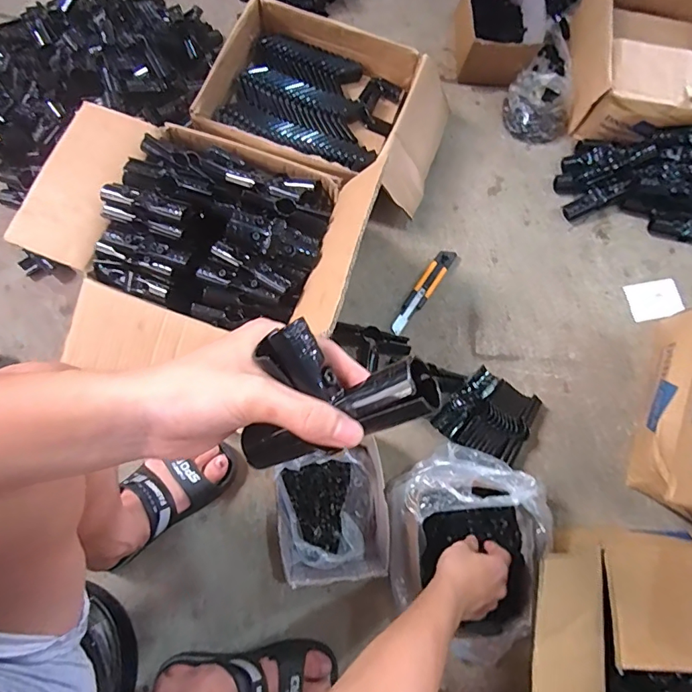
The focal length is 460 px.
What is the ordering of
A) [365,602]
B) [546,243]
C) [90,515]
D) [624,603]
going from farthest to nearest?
[546,243]
[365,602]
[624,603]
[90,515]

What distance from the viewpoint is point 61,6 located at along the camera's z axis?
0.840m

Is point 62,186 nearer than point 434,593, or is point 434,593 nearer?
point 434,593

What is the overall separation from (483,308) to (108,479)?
65.3 centimetres

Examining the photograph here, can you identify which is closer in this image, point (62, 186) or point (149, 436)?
point (149, 436)

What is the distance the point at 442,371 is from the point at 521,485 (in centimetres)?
20.6

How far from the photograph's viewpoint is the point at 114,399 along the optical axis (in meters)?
0.249

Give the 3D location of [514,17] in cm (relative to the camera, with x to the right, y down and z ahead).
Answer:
(34.9, -68.9, 94.8)

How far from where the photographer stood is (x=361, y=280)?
0.821m

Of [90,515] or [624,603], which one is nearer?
[90,515]

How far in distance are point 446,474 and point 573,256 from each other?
483 mm

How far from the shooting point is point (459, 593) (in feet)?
1.853

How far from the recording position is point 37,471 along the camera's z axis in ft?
0.887

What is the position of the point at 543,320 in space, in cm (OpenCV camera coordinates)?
(34.6, -4.9, 83.5)

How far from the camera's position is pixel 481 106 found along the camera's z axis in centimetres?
93.1

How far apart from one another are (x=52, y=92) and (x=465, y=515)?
989mm

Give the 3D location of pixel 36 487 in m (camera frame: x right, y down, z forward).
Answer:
(-0.228, 0.103, 0.328)

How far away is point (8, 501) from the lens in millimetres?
318

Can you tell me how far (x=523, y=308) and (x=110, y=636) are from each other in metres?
0.837

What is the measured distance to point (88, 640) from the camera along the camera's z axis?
64.5 cm

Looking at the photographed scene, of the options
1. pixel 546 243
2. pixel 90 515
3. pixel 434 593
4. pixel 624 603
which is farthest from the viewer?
pixel 546 243

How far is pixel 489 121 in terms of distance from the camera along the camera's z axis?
929mm

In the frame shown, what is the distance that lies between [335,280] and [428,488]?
31.8cm
